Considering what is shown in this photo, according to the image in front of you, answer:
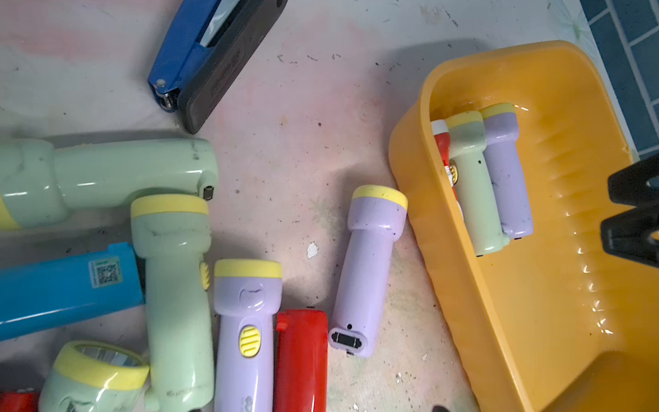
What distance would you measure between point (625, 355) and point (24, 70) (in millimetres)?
605

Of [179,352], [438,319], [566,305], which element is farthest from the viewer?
[566,305]

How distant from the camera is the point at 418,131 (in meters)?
0.233

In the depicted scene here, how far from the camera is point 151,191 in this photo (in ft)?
0.612

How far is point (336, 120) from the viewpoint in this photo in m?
0.287

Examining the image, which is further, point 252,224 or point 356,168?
point 356,168

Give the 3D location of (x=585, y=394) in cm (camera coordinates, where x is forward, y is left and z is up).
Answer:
(32.4, -27.3, -18.9)

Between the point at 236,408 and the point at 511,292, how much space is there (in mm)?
290

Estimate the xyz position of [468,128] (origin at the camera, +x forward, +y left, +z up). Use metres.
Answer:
(0.284, -0.122, 0.062)

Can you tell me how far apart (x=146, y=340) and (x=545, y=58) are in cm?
40.4

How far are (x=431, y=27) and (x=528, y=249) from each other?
0.253 metres

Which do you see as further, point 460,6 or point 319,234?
point 460,6

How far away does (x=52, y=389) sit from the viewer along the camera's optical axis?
13.8 centimetres

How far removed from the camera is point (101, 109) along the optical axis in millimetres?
213

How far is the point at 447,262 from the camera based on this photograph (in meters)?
0.244

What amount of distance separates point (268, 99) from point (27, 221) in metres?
0.178

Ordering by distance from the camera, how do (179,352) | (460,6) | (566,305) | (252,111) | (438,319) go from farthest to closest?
(460,6) > (566,305) > (438,319) > (252,111) > (179,352)

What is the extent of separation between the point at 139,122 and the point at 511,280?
1.207 ft

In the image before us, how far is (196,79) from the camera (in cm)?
20.7

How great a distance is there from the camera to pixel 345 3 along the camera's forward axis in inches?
12.60

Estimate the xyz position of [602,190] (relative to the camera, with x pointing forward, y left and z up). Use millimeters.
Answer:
(344, -290, 13)

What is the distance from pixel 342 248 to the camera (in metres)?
0.261

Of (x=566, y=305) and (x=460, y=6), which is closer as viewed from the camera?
(x=566, y=305)
